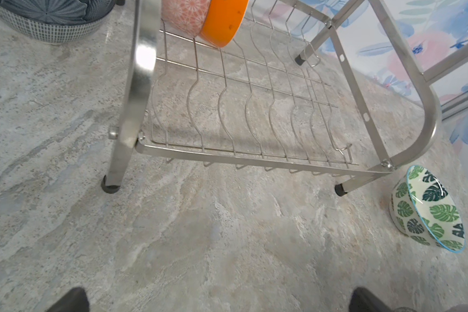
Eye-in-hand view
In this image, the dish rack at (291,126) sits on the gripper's right.
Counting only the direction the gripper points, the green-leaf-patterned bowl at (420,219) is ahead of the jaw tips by 22 cm.
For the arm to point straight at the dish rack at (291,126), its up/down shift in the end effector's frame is 7 cm down.
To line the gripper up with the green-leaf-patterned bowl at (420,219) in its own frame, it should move 27 cm to the right and 16 cm down.
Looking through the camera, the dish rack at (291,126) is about 40 cm away.
